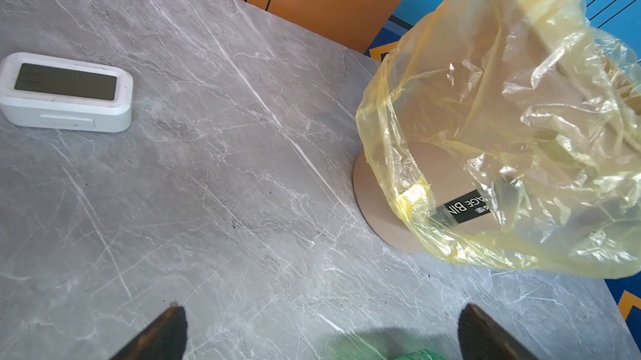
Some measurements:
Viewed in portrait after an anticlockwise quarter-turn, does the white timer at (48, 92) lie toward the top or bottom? Bottom
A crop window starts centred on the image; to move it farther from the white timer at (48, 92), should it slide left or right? Right
